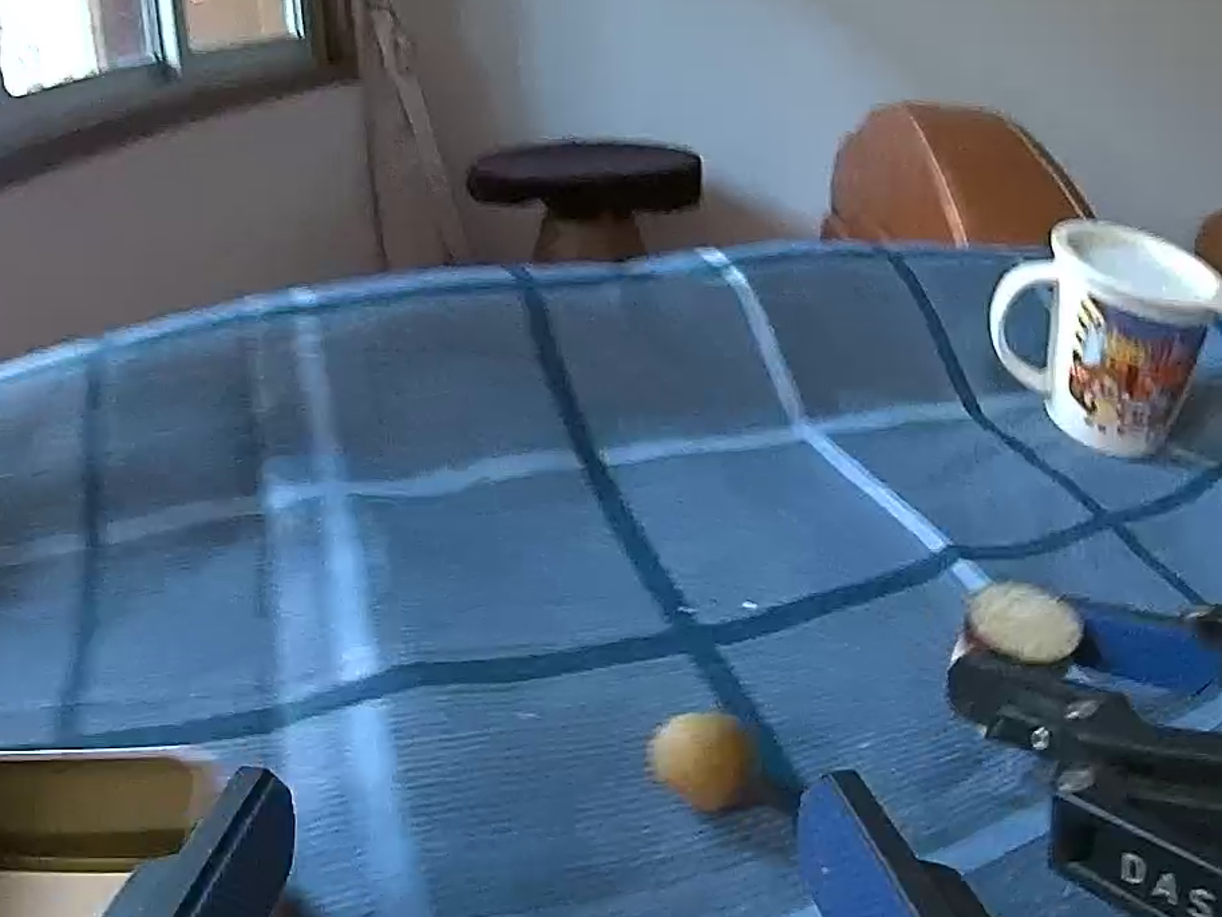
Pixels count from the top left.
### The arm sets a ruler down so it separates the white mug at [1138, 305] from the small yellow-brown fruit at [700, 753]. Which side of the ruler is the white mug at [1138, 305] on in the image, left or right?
Right

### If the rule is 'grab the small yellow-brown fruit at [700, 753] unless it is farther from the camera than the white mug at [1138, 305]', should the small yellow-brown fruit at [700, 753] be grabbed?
Yes

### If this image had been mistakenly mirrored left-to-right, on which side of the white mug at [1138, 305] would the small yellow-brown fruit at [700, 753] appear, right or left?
Right

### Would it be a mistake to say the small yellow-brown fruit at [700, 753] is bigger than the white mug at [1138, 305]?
Yes

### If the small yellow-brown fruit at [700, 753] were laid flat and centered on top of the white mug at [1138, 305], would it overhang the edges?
No

